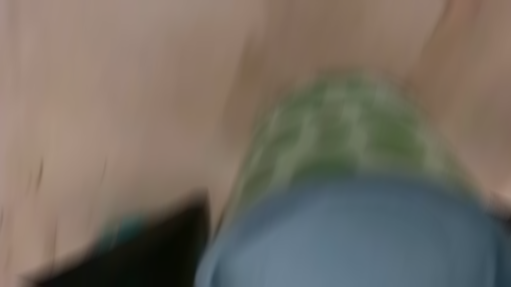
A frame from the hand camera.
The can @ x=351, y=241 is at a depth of seventy-five millimetres.
